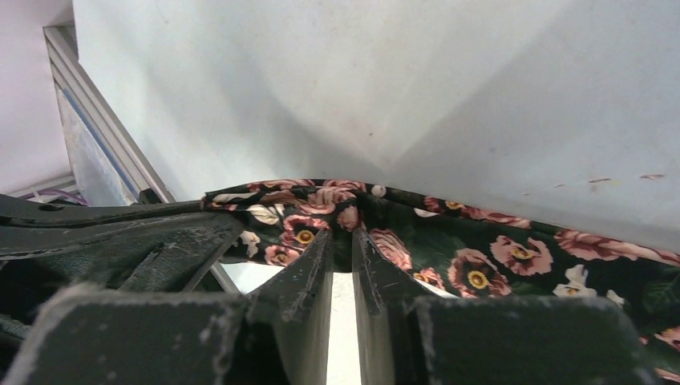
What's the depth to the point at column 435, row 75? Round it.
12 centimeters
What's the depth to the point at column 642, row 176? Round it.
9 centimeters
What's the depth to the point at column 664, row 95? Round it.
8 centimeters
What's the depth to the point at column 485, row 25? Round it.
10 centimeters
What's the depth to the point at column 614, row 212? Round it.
10 centimeters
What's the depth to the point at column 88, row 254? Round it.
14 centimeters
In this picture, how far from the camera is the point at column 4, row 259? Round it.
13 centimeters
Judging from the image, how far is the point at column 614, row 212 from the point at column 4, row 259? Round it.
21 centimeters
